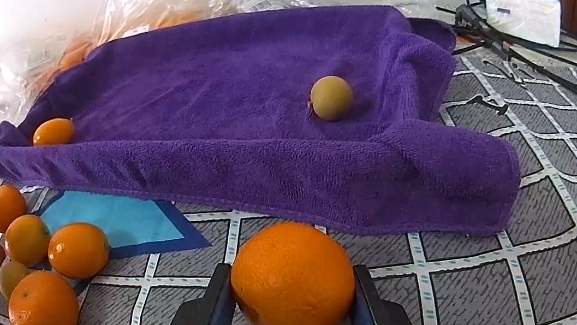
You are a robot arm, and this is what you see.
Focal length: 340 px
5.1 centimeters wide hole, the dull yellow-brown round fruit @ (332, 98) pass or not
Yes
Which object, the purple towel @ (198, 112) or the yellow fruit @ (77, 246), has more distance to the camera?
The purple towel
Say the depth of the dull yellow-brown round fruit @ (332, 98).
19.4 centimeters
